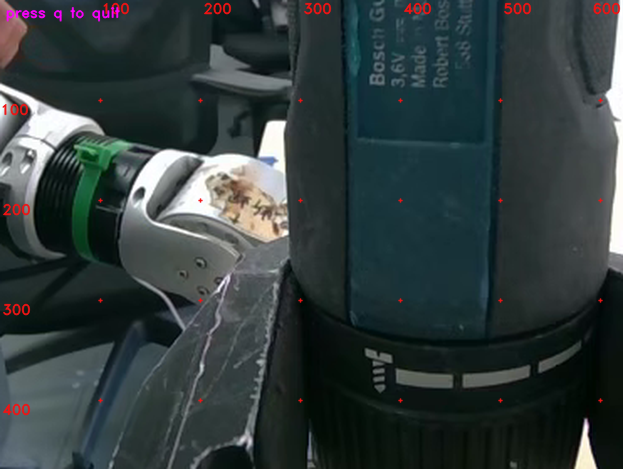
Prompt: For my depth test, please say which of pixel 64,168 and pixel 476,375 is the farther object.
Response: Pixel 64,168.

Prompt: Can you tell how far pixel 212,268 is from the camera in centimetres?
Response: 27.9 cm.

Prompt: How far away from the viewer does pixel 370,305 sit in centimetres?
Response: 7.0 cm.

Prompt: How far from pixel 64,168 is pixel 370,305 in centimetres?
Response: 26.0 cm.

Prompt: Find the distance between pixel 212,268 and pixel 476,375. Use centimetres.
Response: 21.7 cm.

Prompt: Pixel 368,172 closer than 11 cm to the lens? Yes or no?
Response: Yes.

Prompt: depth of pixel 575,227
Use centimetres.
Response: 6.6 cm.

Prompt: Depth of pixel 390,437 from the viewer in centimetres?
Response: 7.6 cm.

